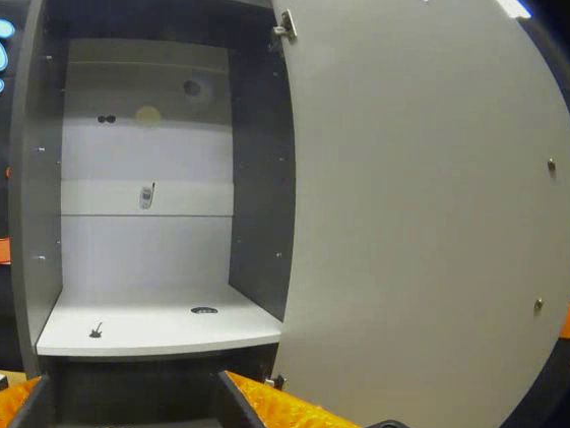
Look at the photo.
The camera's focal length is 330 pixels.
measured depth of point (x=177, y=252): 60.1 cm
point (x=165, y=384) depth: 49.1 cm
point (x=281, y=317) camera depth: 45.6 cm
